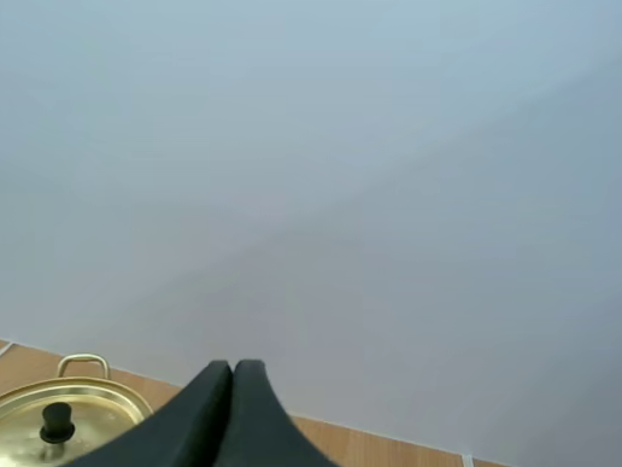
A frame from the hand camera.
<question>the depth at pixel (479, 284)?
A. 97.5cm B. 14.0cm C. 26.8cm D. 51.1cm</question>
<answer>D</answer>
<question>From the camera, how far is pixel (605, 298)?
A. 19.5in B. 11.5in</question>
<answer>A</answer>
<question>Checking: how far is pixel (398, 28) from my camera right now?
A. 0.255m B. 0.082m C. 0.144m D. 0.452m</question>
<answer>D</answer>
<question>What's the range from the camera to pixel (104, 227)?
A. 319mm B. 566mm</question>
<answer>B</answer>
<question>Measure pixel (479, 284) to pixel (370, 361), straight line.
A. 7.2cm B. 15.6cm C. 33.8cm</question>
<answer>B</answer>
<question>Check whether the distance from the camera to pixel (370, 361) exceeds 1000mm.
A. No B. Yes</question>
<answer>A</answer>
